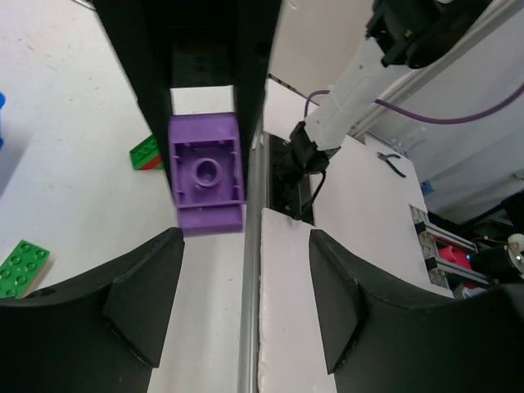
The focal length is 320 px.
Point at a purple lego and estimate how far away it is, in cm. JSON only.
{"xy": [205, 145], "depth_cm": 15.5}
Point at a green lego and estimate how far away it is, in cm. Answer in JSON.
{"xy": [144, 155], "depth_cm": 49.6}
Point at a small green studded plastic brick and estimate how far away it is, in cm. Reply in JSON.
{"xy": [24, 262], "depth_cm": 34.4}
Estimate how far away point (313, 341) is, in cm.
52.9
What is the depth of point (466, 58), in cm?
76.8
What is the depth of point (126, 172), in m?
0.493
